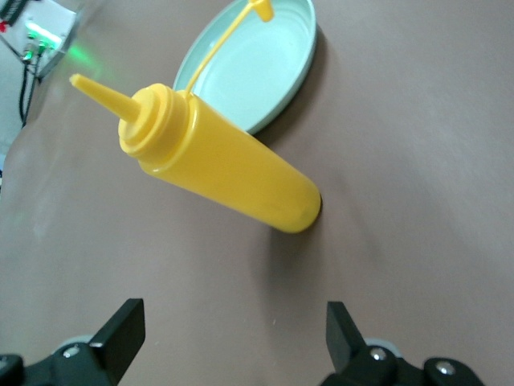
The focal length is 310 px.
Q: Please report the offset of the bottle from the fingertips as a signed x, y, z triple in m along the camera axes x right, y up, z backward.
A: (-0.026, 0.085, 0.019)
